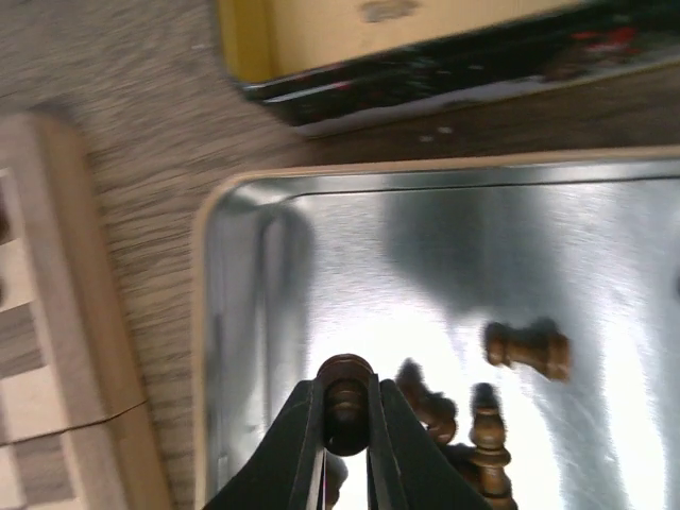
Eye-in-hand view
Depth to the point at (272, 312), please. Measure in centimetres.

17.9 cm

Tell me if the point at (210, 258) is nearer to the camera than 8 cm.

Nope

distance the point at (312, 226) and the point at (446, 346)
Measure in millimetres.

72 mm

